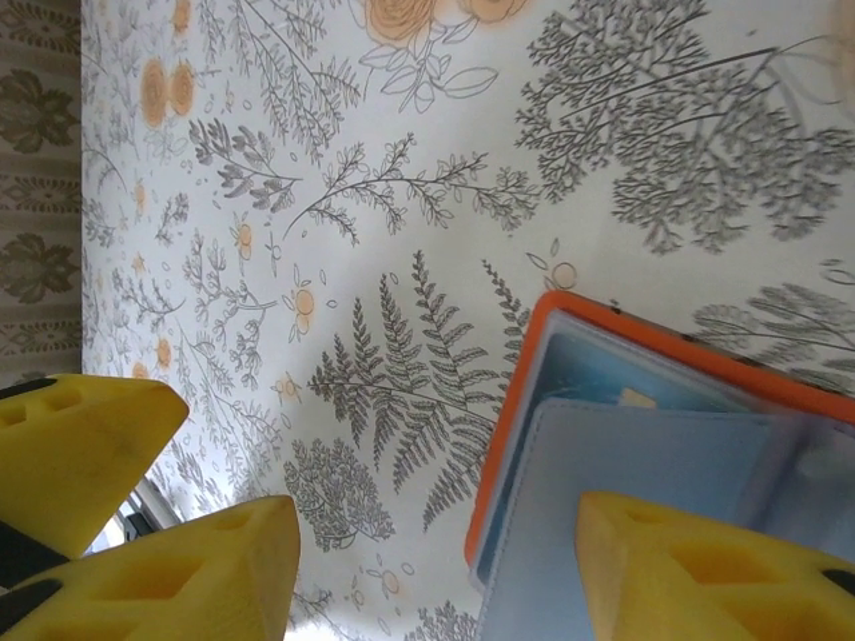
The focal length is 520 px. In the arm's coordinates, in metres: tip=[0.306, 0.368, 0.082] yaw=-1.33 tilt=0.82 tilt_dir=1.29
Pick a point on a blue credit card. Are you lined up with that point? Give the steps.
Blue credit card: pixel (592, 367)
Going straight down, the gripper lands at: (604, 435)
Gap right in the image ≈ 0.001 m
Gap up in the image ≈ 0.019 m
Image right, in the arm's axes = (cos(yaw), sin(yaw)) = (cos(-1.33), sin(-1.33)) = (0.238, -0.971)
Image up, in the arm's axes = (-sin(yaw), cos(yaw)) = (0.971, 0.238)
Move = gap right · image right + gap up · image up = 0.001 · (0.238, -0.971) + 0.019 · (0.971, 0.238) = (0.019, 0.004) m
New position = tip + move = (0.306, 0.368) + (0.019, 0.004) = (0.325, 0.372) m
Length of the move = √(0.019² + 0.004²) = 0.019 m
Lined up (within 0.02 m)? 0.019 < 0.02, so yes
